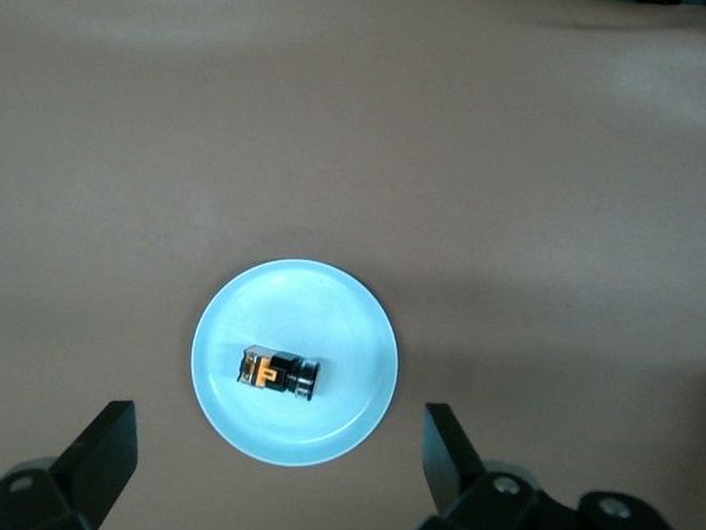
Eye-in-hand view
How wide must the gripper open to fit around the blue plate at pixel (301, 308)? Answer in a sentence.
The blue plate at pixel (301, 308) measures 18.6 centimetres across.

